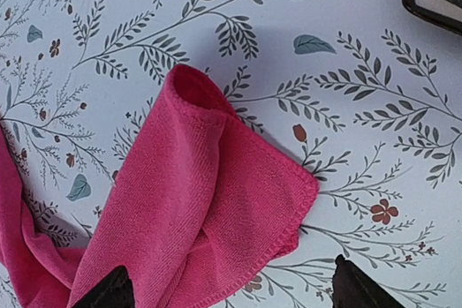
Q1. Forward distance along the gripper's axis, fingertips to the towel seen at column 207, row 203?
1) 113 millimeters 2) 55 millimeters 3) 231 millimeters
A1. 2

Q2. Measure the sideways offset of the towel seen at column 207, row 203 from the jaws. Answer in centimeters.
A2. 1.2 centimeters to the left

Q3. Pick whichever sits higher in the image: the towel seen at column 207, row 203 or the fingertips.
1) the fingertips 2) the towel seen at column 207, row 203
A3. 2

